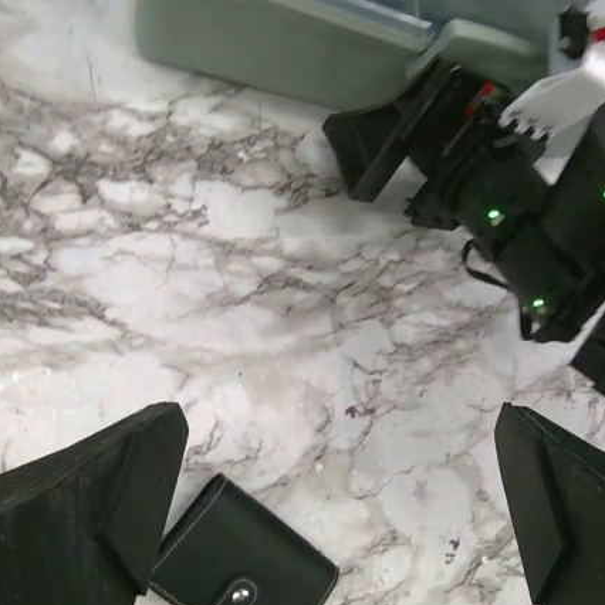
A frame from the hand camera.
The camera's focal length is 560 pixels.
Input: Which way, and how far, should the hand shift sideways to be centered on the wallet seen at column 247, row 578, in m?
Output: That's 0.062m to the left.
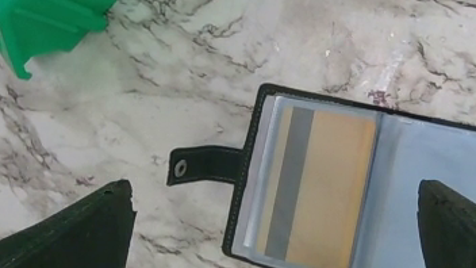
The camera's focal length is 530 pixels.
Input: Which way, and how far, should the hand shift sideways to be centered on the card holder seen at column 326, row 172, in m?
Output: That's 0.024m to the right.
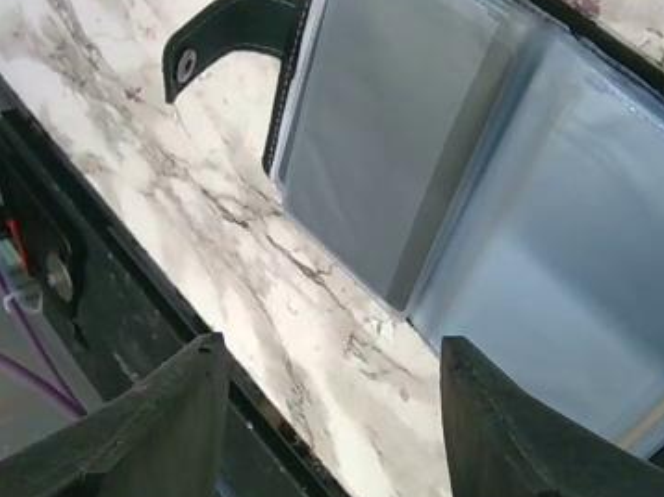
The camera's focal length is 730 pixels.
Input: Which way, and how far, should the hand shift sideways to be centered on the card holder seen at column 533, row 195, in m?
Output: That's 0.045m to the right.
